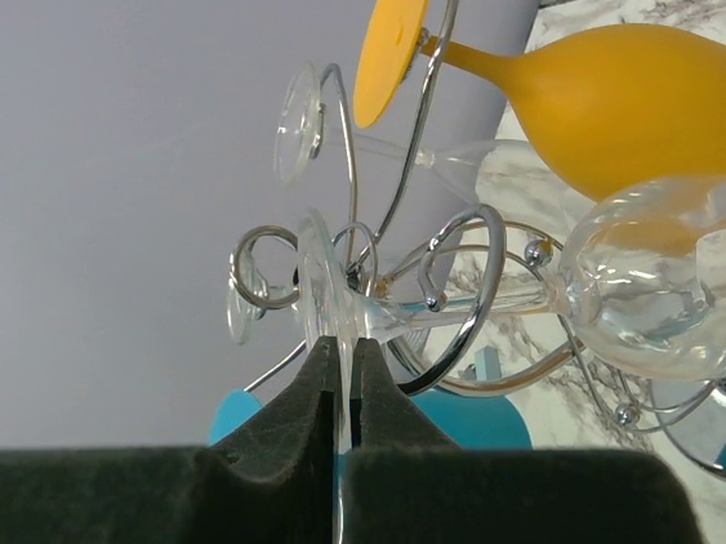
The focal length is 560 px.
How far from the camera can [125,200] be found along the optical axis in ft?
2.035

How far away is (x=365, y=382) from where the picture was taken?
0.348ft

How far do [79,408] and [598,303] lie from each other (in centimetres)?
65.2

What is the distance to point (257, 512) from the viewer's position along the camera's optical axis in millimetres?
46

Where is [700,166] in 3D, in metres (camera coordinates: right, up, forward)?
(0.136, 0.042, 0.222)

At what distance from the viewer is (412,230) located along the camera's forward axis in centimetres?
75.6

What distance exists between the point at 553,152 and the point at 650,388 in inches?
11.87

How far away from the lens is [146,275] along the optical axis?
2.125ft

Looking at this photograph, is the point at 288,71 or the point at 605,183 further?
the point at 288,71

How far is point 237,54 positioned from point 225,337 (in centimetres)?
33.3

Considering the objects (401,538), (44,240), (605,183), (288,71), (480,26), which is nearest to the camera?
(401,538)

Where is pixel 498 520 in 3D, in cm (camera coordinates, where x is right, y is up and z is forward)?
(0.8, -1.4, 3.1)

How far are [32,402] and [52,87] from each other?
0.348 metres

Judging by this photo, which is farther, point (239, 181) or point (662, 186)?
point (239, 181)

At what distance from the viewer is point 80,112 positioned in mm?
583

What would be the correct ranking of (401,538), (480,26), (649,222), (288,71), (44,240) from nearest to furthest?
(401,538) < (649,222) < (44,240) < (288,71) < (480,26)

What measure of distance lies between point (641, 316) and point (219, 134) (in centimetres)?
56.1

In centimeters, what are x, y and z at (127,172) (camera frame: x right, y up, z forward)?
(-25.7, 10.9, 61.3)

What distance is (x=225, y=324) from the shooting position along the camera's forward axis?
2.284ft

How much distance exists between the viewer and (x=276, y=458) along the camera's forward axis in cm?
7.3

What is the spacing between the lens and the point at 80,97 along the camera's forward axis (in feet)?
1.902

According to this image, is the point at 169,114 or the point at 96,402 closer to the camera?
the point at 169,114

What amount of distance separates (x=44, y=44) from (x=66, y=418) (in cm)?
40.9
